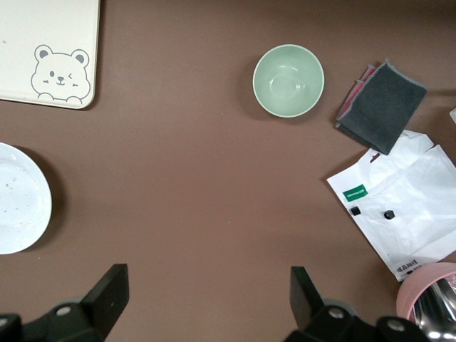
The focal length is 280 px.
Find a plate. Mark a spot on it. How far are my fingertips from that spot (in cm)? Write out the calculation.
Where the fingertips would meet: pixel (211, 272), depth ≈ 16.4 cm
Plate: pixel (18, 197), depth ≈ 55.5 cm
Forward = object depth - fingertip depth = 55.5 - 16.4 = 39.1 cm
Right of the fingertips ≈ -41.9 cm
Down from the fingertips ≈ -0.8 cm
Straight-line distance = √(forward² + right² + down²) = √(39.1² + (-41.9)² + (-0.8)²) = 57.3 cm
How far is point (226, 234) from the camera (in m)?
0.560
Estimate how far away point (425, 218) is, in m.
0.537
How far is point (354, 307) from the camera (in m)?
0.574
